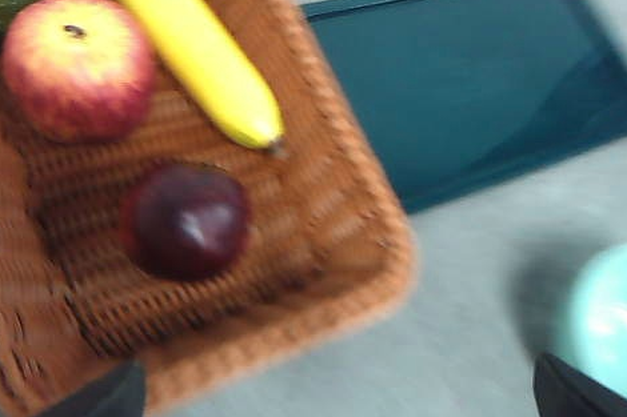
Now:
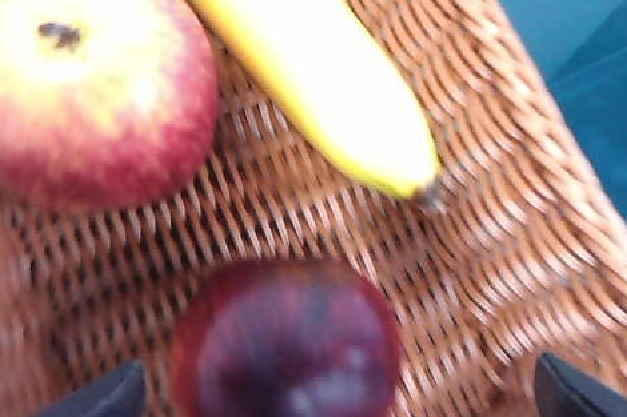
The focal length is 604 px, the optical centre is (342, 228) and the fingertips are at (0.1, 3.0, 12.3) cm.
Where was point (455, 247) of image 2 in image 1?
[297, 185]
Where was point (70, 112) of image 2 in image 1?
[78, 68]
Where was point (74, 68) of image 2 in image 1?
[81, 48]
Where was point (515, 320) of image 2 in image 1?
[328, 227]
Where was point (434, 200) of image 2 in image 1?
[279, 149]
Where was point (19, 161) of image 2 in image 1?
[46, 93]
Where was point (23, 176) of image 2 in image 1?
[46, 103]
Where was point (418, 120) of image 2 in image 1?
[273, 105]
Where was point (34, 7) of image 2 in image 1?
[61, 17]
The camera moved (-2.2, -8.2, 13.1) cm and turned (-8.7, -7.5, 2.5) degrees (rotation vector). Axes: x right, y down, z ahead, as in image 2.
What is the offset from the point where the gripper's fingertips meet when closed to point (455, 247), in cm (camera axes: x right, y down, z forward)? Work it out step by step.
Same point in image 1: (297, 185)
Lens distortion: small
With the camera's turn undone = (297, 185) rotated by (8.7, 7.5, -2.5) degrees = (372, 91)
Disparity in y = 91 - 247 = -156 px
Pixels from centre = 91 - 228 = -137 px
Depth = (focal length * move down - pixels from centre * move ahead) / disparity = (604 * (-8.2) - (-137) * 13.1) / (-156) = (-4952.8 - (-1794.7)) / (-156) = -3158.1 / (-156) = 20.2 cm
Right of the camera = (x - centre x) * depth / focal length = (455 - 342) * 20.2 / 604 = 3.8 cm
Down from the camera = (y - centre y) * depth / focal length = (247 - 228) * 20.2 / 604 = 0.6 cm
Offset = (right, down, depth) - fingertips = (3.8, 0.6, 20.2) - (0.1, 3.0, 12.3) = (3.7, -2.4, 7.9) cm
Between the fingers? no
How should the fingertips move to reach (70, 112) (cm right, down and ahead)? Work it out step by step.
Same point in image 1: (78, 68)
Lens distortion: small
With the camera's turn undone = (78, 68) rotated by (8.7, 7.5, -2.5) degrees = (148, -14)
Disparity in y = -14 - 112 = -126 px
Pixels from centre = -14 - 228 = -242 px
Depth = (focal length * move down - pixels from centre * move ahead) / disparity = (604 * (-8.2) - (-242) * 13.1) / (-126) = (-4952.8 - (-3170.2)) / (-126) = -1782.6 / (-126) = 14.1 cm
Right of the camera = (x - centre x) * depth / focal length = (70 - 342) * 14.1 / 604 = -6.3 cm
Down from the camera = (y - centre y) * depth / focal length = (112 - 228) * 14.1 / 604 = -2.7 cm
Offset = (right, down, depth) - fingertips = (-6.3, -2.7, 14.1) - (0.1, 3.0, 12.3) = (-6.4, -5.7, 1.8) cm
Between the fingers? no
